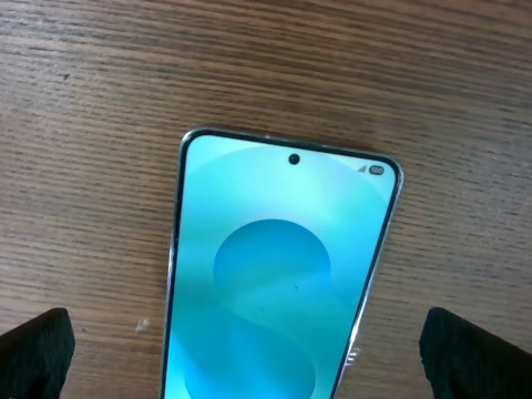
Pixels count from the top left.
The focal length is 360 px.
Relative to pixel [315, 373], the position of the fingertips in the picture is higher.
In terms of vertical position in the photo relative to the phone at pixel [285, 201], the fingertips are further down.
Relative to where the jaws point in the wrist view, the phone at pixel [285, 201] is 2.1cm up.
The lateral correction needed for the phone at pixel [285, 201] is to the right.
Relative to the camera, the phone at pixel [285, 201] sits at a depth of 11.6cm.
